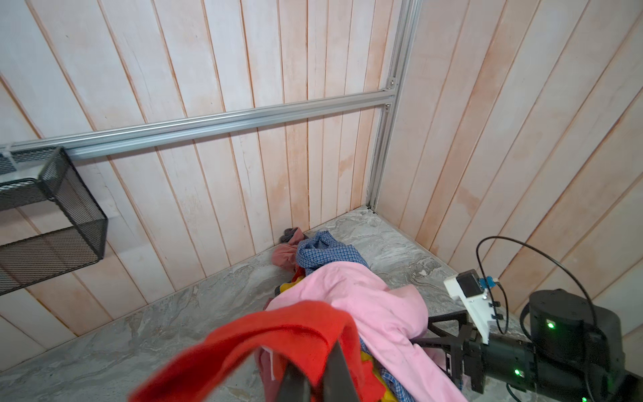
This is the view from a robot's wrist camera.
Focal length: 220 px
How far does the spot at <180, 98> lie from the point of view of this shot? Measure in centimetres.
42.1

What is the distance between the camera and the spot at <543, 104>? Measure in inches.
17.5

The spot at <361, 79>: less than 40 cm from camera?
no

